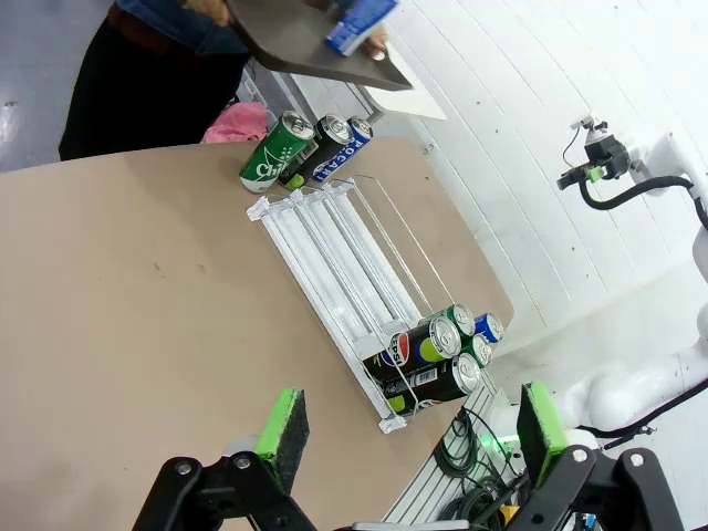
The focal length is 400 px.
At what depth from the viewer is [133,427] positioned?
1.075 feet

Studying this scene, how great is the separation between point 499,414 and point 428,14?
1727mm

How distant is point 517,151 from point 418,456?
1.481 metres

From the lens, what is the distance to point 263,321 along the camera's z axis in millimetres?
494

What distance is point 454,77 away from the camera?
1676 millimetres

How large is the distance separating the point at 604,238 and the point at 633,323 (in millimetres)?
439

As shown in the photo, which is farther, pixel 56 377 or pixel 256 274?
pixel 256 274

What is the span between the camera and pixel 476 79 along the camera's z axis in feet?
5.323

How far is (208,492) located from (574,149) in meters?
1.794

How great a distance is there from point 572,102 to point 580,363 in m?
1.246

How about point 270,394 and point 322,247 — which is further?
point 322,247

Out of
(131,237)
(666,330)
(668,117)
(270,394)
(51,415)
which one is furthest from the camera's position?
(666,330)

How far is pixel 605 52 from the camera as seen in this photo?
1.253 m

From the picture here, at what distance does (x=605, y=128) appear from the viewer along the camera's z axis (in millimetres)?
678

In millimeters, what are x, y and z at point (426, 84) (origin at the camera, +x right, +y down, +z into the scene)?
(350, -893, 1765)

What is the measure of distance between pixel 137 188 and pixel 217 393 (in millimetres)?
266

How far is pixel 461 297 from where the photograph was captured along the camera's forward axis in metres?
0.886

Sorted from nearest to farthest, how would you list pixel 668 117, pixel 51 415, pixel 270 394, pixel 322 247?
1. pixel 51 415
2. pixel 270 394
3. pixel 322 247
4. pixel 668 117

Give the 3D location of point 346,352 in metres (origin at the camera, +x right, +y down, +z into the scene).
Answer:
(-0.009, 0.114, 0.557)

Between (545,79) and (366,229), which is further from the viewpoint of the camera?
(545,79)

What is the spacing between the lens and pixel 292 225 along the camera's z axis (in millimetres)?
599

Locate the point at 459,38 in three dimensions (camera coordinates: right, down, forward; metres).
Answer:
(0.487, -1.068, 1.586)

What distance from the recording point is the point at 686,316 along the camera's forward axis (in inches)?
53.91
